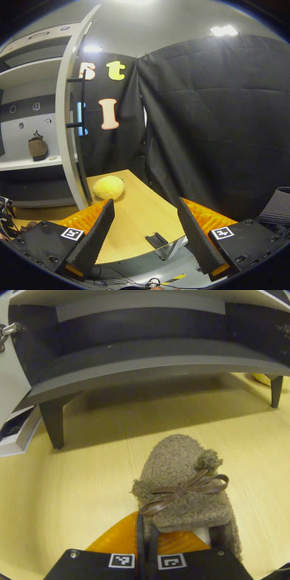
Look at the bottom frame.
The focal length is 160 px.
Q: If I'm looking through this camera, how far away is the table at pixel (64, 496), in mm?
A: About 162 mm
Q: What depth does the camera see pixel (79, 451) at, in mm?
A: About 215 mm
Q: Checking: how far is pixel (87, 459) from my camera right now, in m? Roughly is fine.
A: About 0.20 m
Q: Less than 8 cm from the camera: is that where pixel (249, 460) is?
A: No
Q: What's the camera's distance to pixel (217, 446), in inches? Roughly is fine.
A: About 8 in
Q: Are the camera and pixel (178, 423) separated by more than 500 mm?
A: No
